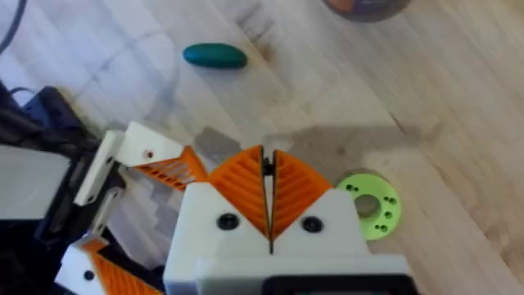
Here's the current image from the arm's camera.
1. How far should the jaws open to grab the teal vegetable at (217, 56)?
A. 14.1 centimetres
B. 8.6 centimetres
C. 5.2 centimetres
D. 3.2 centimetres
D. 3.2 centimetres
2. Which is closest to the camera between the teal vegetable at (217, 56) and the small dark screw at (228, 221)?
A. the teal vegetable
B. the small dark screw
B. the small dark screw
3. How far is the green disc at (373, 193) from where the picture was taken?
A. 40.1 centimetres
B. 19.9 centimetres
A. 40.1 centimetres
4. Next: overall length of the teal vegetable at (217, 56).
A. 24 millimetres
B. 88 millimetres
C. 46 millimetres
B. 88 millimetres
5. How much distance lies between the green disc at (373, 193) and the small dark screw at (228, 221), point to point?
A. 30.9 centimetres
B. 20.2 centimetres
A. 30.9 centimetres
